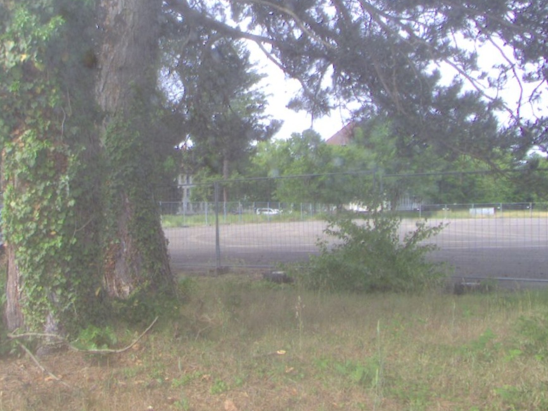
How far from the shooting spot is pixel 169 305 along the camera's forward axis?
5.93 meters

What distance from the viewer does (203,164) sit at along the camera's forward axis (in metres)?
15.6

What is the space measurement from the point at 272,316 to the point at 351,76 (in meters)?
7.07

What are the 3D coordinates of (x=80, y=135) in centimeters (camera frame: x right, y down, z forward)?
(-151, -53, 469)

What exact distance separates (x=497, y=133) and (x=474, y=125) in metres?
0.90

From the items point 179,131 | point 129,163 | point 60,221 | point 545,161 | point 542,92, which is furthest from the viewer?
point 179,131

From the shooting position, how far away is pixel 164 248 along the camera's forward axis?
707 centimetres

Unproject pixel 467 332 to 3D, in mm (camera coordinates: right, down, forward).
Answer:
(1696, 1103, 5966)

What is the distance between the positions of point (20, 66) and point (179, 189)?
10.0m

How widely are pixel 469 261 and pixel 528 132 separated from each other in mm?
8273

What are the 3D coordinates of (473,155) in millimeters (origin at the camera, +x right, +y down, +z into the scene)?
(2870, -703, 9897)

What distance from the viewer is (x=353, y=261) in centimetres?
1102

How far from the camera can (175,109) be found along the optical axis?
1397 cm

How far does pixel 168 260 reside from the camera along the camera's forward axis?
7.14 metres

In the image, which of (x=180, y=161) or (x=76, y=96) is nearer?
(x=76, y=96)

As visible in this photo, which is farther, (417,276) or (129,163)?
(417,276)

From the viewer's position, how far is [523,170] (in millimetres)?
9852

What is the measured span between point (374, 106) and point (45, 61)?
33.5 ft

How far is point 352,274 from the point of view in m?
10.3

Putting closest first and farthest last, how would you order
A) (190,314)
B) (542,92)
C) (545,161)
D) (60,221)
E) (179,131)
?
1. (60,221)
2. (190,314)
3. (542,92)
4. (545,161)
5. (179,131)

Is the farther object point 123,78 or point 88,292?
point 123,78

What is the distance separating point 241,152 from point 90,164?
9.77 meters

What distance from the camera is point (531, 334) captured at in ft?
17.9
